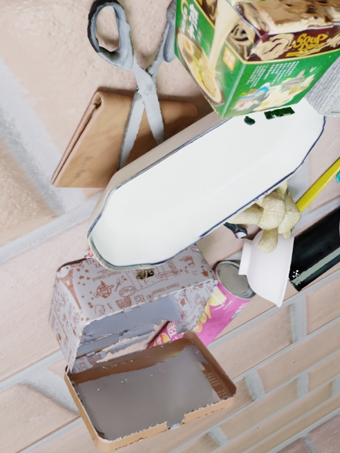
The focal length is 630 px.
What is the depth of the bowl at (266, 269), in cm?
86.9
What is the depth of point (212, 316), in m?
0.90
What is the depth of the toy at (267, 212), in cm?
76.4
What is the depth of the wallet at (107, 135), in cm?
57.8
